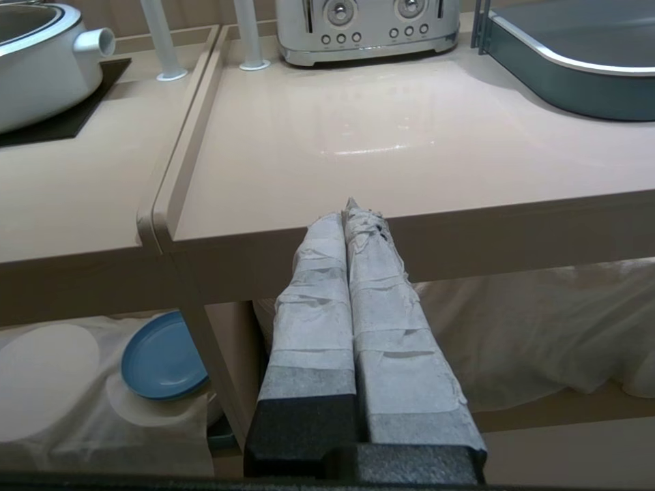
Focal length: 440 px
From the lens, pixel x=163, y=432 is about 28 in away.
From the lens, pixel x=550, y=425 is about 30 in away.
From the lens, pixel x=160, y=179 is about 18 in away.
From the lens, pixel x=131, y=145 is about 23 in away.
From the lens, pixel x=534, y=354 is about 29 in away.
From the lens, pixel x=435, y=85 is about 26 in away.
